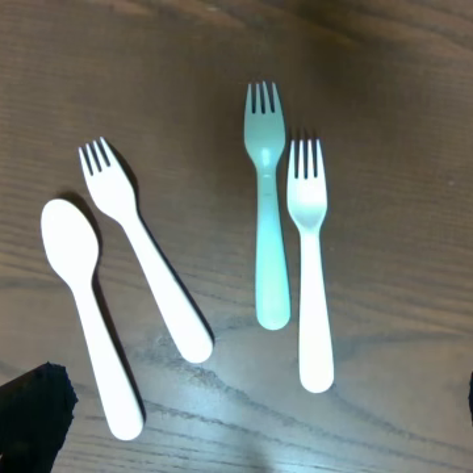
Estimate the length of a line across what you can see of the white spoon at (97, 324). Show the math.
Real size ~ 16.1 cm
Edge pixels: (56, 200), (135, 437)
Size in the image = sqrt((135 - 56)**2 + (437 - 200)**2) = 250 px
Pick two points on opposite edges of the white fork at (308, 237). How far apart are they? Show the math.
Real size ~ 16.3 cm
Edge pixels: (305, 142), (315, 392)
Size in the image = sqrt((315 - 305)**2 + (392 - 142)**2) = 250 px
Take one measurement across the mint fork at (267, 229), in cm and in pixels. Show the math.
Real size ~ 16.0 cm
Edge pixels: (263, 83), (270, 328)
Size in the image = sqrt((270 - 263)**2 + (328 - 83)**2) = 245 px
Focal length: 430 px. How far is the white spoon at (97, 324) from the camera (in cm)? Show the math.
Depth = focal length * real size / size in the image = 430 * 16.1 / 250 = 27.7 cm
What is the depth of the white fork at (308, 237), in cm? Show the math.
Depth = focal length * real size / size in the image = 430 * 16.3 / 250 = 28.0 cm
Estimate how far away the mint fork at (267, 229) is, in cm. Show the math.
Depth = focal length * real size / size in the image = 430 * 16.0 / 245 = 28.1 cm
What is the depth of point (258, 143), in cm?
27.1
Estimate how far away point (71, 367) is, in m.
0.279
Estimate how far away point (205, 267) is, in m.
0.280
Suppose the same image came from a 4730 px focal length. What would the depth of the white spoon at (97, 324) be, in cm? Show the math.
Depth = focal length * real size / size in the image = 4730 * 16.1 / 250 = 304.6 cm
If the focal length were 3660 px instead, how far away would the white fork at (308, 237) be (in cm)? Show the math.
Depth = focal length * real size / size in the image = 3660 * 16.3 / 250 = 238.6 cm
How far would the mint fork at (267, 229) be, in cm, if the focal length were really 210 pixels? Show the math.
Depth = focal length * real size / size in the image = 210 * 16.0 / 245 = 13.7 cm
